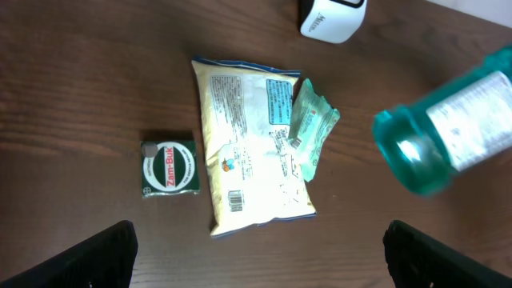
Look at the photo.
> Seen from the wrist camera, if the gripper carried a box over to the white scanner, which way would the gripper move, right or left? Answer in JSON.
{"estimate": "right"}
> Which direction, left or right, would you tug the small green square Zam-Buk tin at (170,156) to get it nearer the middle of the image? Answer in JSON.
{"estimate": "right"}
